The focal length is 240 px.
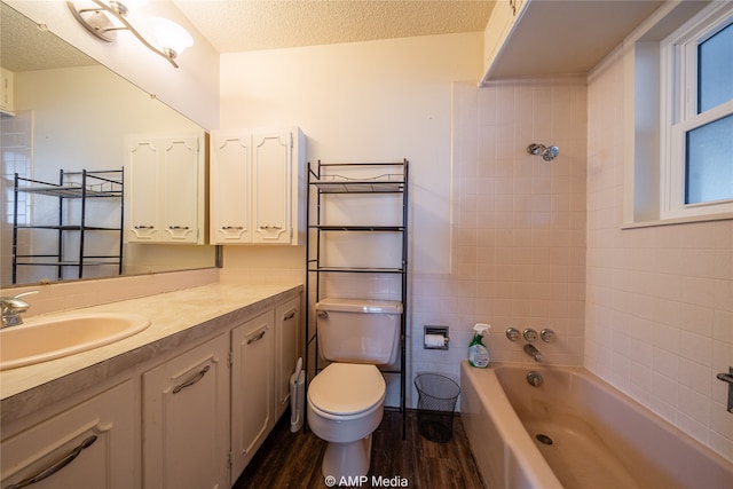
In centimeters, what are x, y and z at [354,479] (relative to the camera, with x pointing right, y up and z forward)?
(-6, -108, 112)

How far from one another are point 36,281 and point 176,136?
3.24 ft

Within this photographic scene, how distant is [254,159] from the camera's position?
1.57 m

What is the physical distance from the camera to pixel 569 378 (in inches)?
57.0

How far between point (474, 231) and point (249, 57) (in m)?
2.01

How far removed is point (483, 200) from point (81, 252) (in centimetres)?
204

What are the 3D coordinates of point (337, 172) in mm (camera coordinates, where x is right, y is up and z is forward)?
(-203, 502, 1688)

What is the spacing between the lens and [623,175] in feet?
4.13

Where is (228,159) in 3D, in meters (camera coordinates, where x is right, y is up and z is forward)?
(-0.90, 0.55, 1.58)

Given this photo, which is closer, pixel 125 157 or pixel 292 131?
pixel 125 157

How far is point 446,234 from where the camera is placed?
63.2 inches

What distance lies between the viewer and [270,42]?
168 centimetres

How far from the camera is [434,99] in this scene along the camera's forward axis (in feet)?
5.32

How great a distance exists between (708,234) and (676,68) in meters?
0.84

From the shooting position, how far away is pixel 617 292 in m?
1.29

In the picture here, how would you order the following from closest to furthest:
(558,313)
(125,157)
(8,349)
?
1. (8,349)
2. (125,157)
3. (558,313)

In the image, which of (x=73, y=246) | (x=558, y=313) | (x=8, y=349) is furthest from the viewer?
(x=558, y=313)

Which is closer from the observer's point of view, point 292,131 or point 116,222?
point 116,222

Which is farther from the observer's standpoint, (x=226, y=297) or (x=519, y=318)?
(x=519, y=318)

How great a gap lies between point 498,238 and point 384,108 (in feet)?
3.79

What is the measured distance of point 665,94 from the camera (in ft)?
3.84

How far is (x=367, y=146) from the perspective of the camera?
5.45ft

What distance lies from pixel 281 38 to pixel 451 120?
1283 mm
